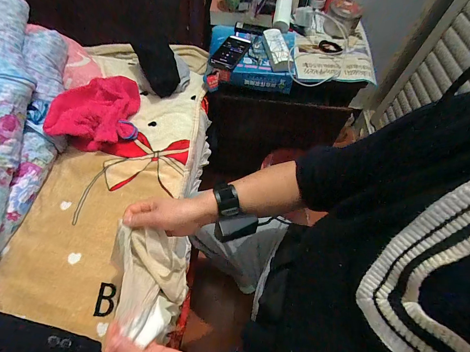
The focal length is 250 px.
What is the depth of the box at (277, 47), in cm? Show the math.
Edge pixels: (270, 29), (284, 72)
Actual size: about 13.2 cm
Size in pixels = sqrt((284 - 270)^2 + (72 - 29)^2) = 45 px
Depth = focal length * actual size / size in pixels = 250 * 13.2 / 45 = 73.3 cm
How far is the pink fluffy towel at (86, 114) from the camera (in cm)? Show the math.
Edge pixels: (47, 111), (138, 110)
Actual size: about 23.6 cm
Size in pixels = sqrt((138 - 47)^2 + (111 - 110)^2) = 91 px
Depth = focal length * actual size / size in pixels = 250 * 23.6 / 91 = 64.8 cm
